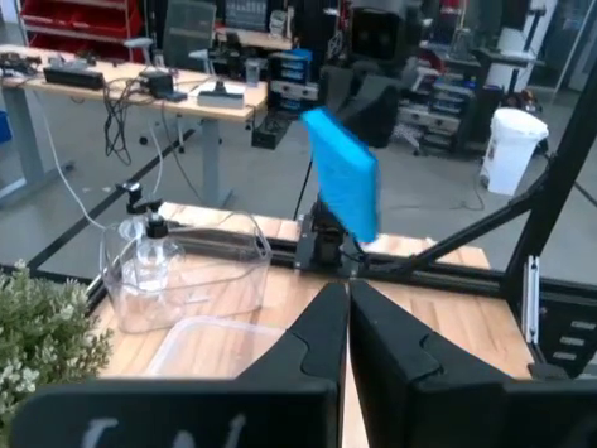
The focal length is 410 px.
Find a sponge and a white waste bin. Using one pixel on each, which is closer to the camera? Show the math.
Sponge: pixel (346, 162), depth ≈ 25.7 cm
White waste bin: pixel (519, 130), depth ≈ 306.8 cm
Compare the depths: 25.7 < 306.8
Closer to the camera: sponge
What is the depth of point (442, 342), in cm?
7.1
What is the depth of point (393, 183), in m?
3.284
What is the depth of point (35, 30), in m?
4.331
